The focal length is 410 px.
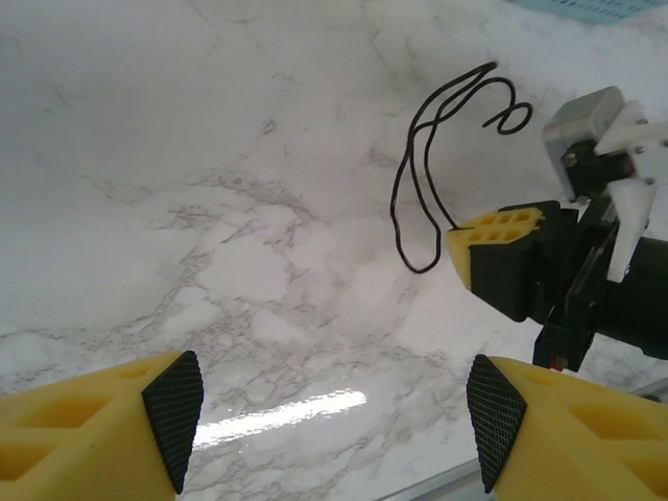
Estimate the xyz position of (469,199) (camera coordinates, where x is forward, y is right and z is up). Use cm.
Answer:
(36.4, 12.3, 4.5)

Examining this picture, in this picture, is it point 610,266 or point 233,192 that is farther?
point 233,192

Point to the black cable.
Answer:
(412,177)

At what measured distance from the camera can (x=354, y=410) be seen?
0.973 ft

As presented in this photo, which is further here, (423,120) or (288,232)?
(423,120)

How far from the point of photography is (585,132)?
0.171m

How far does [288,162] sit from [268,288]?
0.087 metres

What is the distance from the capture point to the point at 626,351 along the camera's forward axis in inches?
19.10

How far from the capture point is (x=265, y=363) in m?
0.266

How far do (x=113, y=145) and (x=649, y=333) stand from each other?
0.968ft

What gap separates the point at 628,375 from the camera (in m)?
0.484

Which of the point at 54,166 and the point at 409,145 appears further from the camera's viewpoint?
the point at 409,145

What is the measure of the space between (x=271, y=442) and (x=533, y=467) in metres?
0.228

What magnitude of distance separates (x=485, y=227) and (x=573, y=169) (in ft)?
0.272

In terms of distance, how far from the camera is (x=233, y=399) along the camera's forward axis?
0.254 metres

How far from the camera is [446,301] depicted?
0.345 meters

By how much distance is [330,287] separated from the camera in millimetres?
291

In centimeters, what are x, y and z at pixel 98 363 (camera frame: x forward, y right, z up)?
(22.0, -12.7, -6.2)
